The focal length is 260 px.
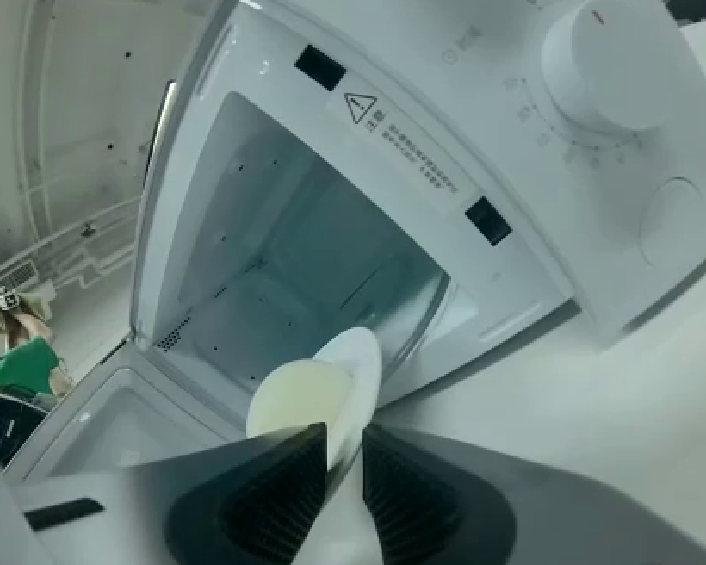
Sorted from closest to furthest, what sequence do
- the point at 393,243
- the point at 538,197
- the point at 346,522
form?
the point at 538,197, the point at 346,522, the point at 393,243

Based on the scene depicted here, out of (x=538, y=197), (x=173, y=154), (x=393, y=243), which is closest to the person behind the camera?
(x=538, y=197)

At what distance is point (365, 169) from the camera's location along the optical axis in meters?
0.114

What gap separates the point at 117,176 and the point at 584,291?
4085 mm

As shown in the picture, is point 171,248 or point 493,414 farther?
point 171,248

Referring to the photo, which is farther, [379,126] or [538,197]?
[379,126]

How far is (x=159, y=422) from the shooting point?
0.213 meters

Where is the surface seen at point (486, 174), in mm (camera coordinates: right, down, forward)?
(53, -43, 95)

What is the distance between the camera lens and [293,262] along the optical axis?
43.6cm

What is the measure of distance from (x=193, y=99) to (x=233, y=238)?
0.768 ft

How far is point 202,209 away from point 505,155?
0.183 metres

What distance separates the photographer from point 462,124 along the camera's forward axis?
0.073m

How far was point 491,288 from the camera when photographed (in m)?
0.127

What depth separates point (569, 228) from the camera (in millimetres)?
75

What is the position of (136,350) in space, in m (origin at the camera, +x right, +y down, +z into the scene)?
(-0.242, 0.073, 0.233)

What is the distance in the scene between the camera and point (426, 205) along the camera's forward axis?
11.6 cm

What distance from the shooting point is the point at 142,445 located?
189 millimetres

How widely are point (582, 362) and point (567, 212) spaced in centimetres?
8.7

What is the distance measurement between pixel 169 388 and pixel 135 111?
11.627 feet

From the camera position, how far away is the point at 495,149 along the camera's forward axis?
0.240 ft

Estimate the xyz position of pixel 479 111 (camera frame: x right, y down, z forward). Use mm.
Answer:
(39, -53, 68)

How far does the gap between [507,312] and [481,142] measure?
94 mm
